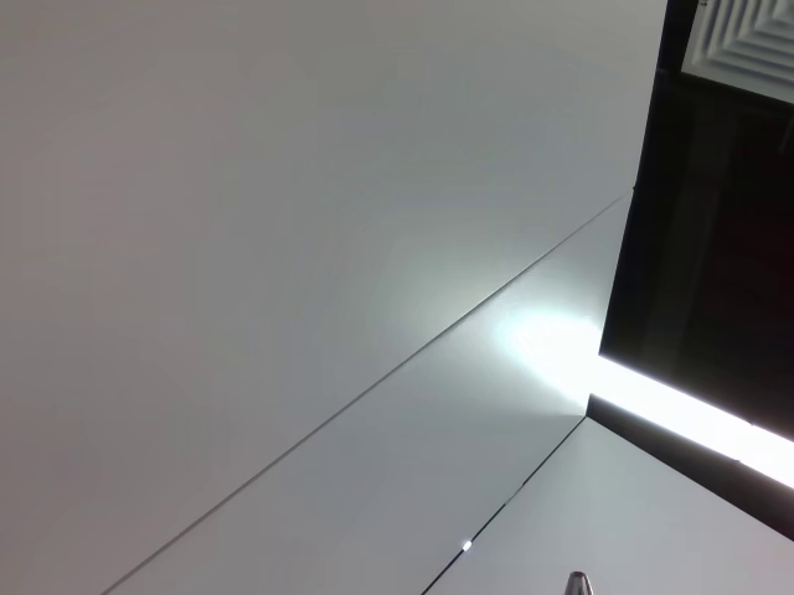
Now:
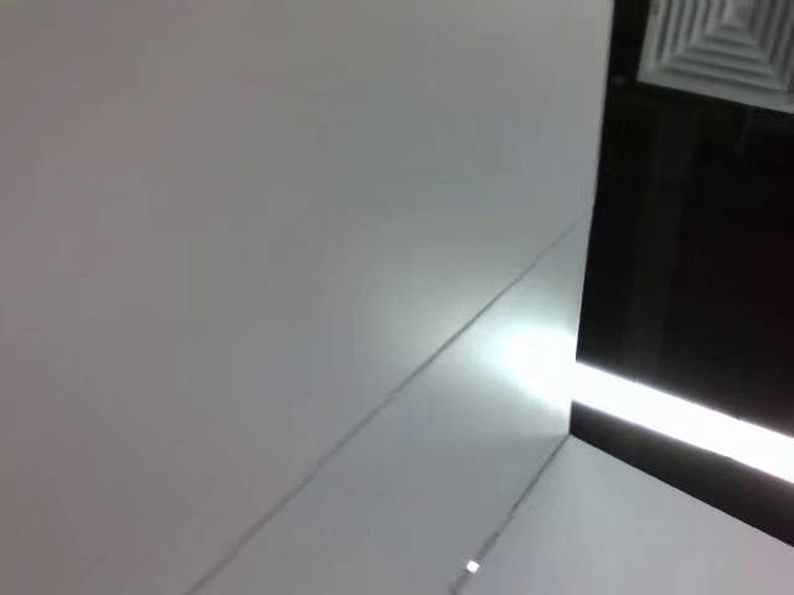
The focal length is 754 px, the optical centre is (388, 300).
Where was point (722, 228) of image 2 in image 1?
[754, 229]
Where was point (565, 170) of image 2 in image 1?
[607, 142]
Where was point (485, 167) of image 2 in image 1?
[529, 129]
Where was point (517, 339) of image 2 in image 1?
[544, 311]
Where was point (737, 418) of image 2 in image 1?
[751, 422]
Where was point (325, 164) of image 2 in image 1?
[371, 103]
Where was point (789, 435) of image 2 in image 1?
out of view
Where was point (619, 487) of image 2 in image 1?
[632, 472]
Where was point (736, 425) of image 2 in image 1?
[750, 429]
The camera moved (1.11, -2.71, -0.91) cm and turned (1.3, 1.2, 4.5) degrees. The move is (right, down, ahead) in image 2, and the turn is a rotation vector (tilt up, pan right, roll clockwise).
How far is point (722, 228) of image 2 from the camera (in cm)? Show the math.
In image 1: (754, 229)
Lens distortion: small
Without the rotation = (754, 229) rotated by (-1.3, -1.2, -4.5) degrees = (728, 219)
Shift in y = 219 − 228 = -9 px, too small to triangulate
Depth ≈ 247.8 cm
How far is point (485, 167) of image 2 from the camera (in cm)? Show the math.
In image 1: (529, 129)
Lens distortion: small
Without the rotation = (529, 129) rotated by (-1.3, -1.2, -4.5) degrees = (499, 138)
Shift in y = 138 − 167 = -29 px
Pixels from centre = 138 − 300 = -162 px
Depth = (focal length × move down − pixels from centre × move ahead) ÷ shift = (754 × (-2.71) − (-162) × (-0.91)) ÷ (-29) = (-2043.34 − 147.42) ÷ (-29) = -2190.76 ÷ (-29) = 75.5 cm
